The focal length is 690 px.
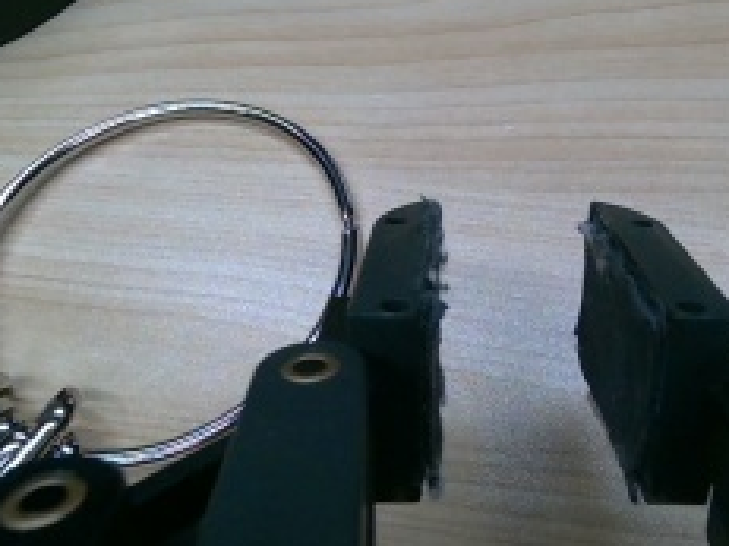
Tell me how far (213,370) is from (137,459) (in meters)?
0.020

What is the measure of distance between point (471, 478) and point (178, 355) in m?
0.062

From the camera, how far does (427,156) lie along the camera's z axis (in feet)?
0.506

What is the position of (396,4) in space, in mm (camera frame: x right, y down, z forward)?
(9, -73, 183)

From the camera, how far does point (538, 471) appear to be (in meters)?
0.116

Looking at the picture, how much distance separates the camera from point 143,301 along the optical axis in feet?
0.485

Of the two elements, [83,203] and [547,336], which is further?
[83,203]

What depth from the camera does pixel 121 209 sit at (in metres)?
0.162

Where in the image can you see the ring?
[266, 124]

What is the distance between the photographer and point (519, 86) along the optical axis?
0.526 feet

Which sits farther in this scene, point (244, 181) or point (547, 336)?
point (244, 181)

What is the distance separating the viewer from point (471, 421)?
0.401 ft

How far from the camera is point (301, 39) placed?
18.2cm

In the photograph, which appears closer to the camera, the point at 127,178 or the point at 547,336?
the point at 547,336

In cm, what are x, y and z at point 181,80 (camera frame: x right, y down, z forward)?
(-4.6, -5.0, 18.1)

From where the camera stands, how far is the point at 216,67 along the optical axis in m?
0.181

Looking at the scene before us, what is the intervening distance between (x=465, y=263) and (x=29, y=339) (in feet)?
0.291

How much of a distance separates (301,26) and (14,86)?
0.251ft
